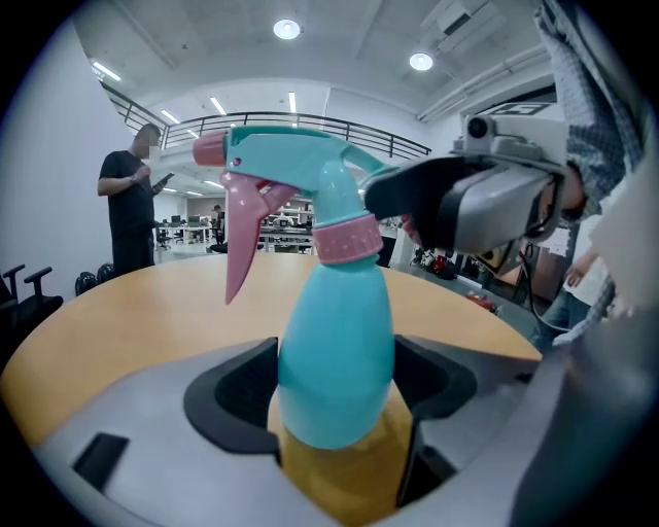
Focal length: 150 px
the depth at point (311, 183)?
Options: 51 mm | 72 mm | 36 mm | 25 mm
72 mm
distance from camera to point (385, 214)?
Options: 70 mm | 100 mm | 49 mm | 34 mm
100 mm
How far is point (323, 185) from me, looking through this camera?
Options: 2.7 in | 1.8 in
2.7 in
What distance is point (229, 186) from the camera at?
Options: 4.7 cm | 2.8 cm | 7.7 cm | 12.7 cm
7.7 cm
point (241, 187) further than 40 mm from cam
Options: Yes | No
Yes
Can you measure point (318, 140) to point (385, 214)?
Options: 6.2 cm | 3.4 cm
6.2 cm
